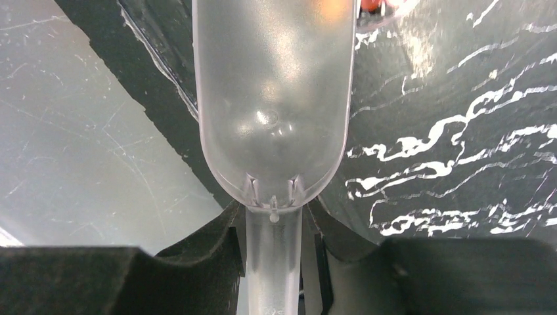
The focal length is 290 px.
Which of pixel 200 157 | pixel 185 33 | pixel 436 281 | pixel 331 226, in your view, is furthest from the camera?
pixel 200 157

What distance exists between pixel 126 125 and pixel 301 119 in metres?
0.287

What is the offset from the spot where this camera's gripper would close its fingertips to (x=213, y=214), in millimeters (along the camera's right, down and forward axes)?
(-86, 53, 234)

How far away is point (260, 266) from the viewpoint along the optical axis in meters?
0.113

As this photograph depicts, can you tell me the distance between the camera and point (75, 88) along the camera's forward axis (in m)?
0.308

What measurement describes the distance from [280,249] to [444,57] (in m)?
0.231

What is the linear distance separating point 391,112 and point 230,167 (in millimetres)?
217

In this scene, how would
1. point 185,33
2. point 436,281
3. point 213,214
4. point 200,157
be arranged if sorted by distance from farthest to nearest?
point 213,214 → point 200,157 → point 185,33 → point 436,281

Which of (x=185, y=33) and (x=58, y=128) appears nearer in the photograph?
(x=185, y=33)

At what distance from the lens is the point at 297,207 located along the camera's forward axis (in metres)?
0.113

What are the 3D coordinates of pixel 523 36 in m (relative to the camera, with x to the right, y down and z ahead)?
(0.198, -0.100, 0.228)

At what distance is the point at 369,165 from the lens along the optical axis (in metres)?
0.312

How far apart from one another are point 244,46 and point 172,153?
10.44 inches

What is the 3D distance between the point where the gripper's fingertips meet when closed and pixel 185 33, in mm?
200

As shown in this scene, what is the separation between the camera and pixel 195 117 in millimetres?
304

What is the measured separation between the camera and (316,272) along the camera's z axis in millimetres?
72

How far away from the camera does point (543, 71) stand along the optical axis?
240 mm

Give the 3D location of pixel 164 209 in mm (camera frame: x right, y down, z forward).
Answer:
(-158, 68, 392)

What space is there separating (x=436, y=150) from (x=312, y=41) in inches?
9.61

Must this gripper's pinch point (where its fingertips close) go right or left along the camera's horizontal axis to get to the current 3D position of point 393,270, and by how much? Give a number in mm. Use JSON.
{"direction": "right", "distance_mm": 16}

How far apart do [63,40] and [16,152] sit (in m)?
0.194

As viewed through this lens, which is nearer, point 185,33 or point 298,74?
point 298,74

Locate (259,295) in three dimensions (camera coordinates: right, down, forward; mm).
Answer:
(-8, 57, 119)

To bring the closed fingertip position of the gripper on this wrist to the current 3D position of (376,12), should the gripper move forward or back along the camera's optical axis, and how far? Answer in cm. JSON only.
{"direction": "forward", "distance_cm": 8.3}

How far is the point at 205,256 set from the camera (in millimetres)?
67

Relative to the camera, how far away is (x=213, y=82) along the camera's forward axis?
10.4cm
